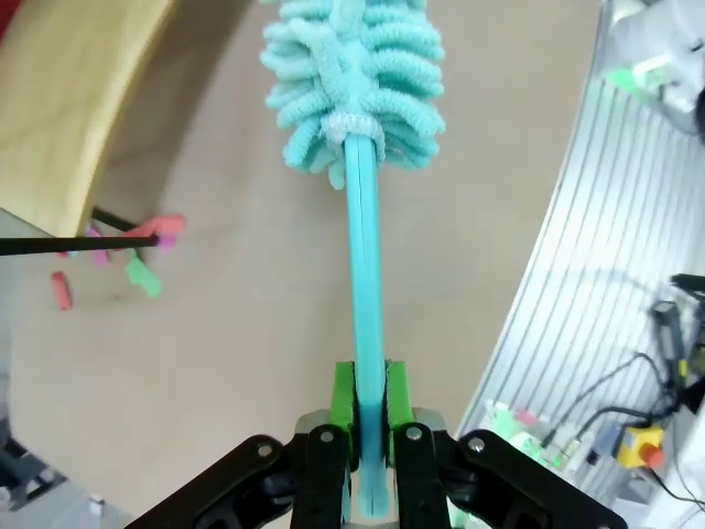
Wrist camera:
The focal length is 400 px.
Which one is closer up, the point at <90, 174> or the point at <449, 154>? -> the point at <90, 174>
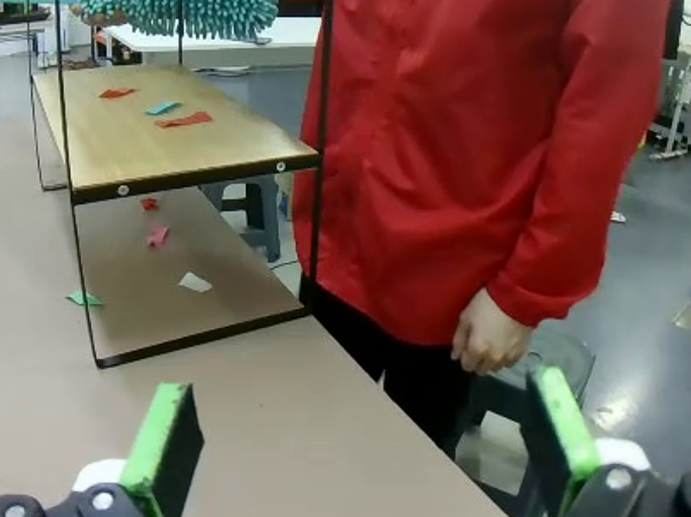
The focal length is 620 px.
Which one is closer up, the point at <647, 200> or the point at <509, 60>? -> the point at <509, 60>
